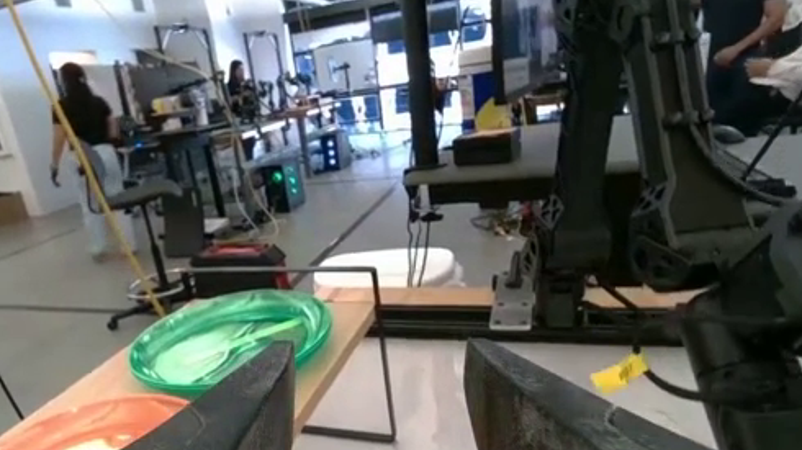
TCP delta to the orange plate at pixel x=59, y=447 - left: 17cm, down: 15cm, forward: 17cm
the green plate at pixel x=190, y=349 L/R of the gripper - left
the green plate at pixel x=190, y=349 forward distance from tips along the gripper's pointing direction - 27cm
